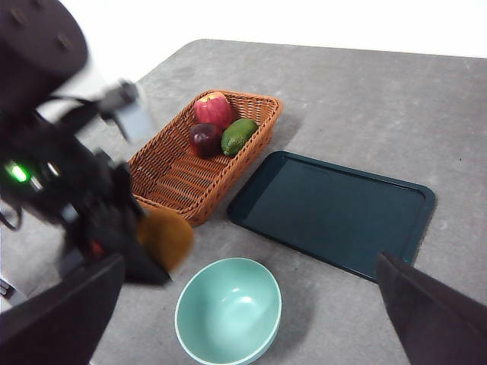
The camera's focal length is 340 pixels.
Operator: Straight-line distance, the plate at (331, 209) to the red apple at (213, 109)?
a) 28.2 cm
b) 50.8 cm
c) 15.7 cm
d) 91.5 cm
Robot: a)
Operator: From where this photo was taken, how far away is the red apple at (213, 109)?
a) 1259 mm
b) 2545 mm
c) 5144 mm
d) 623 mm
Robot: d)
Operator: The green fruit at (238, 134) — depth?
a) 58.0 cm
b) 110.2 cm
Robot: a)
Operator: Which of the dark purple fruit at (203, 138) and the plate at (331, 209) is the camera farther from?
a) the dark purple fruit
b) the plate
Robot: a)
